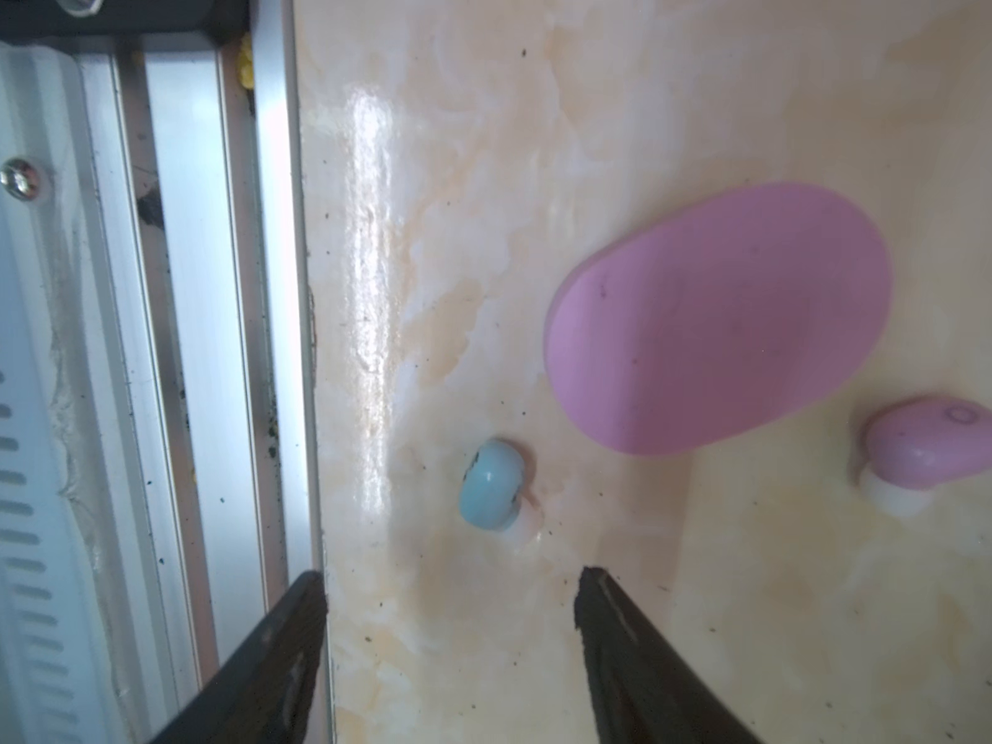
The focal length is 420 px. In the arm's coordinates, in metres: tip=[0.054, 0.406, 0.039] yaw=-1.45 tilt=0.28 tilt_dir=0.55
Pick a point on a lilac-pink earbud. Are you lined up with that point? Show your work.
Lilac-pink earbud: at (938, 444)
Where the gripper would land: (461, 524)
Gap right in the image ≈ 0.100 m
Gap up in the image ≈ 0.036 m
Image right, in the arm's axes = (cos(yaw), sin(yaw)) = (cos(-1.45), sin(-1.45)) = (0.121, -0.993)
Image up, in the arm's axes = (-sin(yaw), cos(yaw)) = (0.993, 0.121)
Move = gap right * image right + gap up * image up = 0.100 * (0.121, -0.993) + 0.036 * (0.993, 0.121) = (0.048, -0.095) m
Goal = tip + move = (0.054, 0.406) + (0.048, -0.095) = (0.102, 0.311) m
Length of the move = sqrt(0.048^2 + (-0.095)^2) = 0.106 m
Lined up (within 0.02 m)? 0.106 >= 0.02, so no
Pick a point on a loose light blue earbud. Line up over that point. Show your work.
Loose light blue earbud: at (492, 485)
Where the gripper would land: (461, 524)
Gap right in the image ≈ 0.008 m
Gap up in the image ≈ 0.020 m
Image right, in the arm's axes = (cos(yaw), sin(yaw)) = (cos(-1.45), sin(-1.45)) = (0.121, -0.993)
Image up, in the arm's axes = (-sin(yaw), cos(yaw)) = (0.993, 0.121)
Move = gap right * image right + gap up * image up = 0.008 * (0.121, -0.993) + 0.020 * (0.993, 0.121) = (0.021, -0.006) m
Goal = tip + move = (0.054, 0.406) + (0.021, -0.006) = (0.075, 0.400) m
Length of the move = sqrt(0.021^2 + (-0.006)^2) = 0.022 m
Lined up before the move (within 0.02 m)? 0.022 >= 0.02, so no
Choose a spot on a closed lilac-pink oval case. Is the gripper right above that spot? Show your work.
Closed lilac-pink oval case: at (718, 323)
Where the gripper would land: (461, 524)
Gap right in the image ≈ 0.049 m
Gap up in the image ≈ 0.060 m
Image right, in the arm's axes = (cos(yaw), sin(yaw)) = (cos(-1.45), sin(-1.45)) = (0.121, -0.993)
Image up, in the arm's axes = (-sin(yaw), cos(yaw)) = (0.993, 0.121)
Move = gap right * image right + gap up * image up = 0.049 * (0.121, -0.993) + 0.060 * (0.993, 0.121) = (0.066, -0.041) m
Goal = tip + move = (0.054, 0.406) + (0.066, -0.041) = (0.120, 0.365) m
Length of the move = sqrt(0.066^2 + (-0.041)^2) = 0.078 m
Lined up (within 0.02 m)? 0.078 >= 0.02, so no
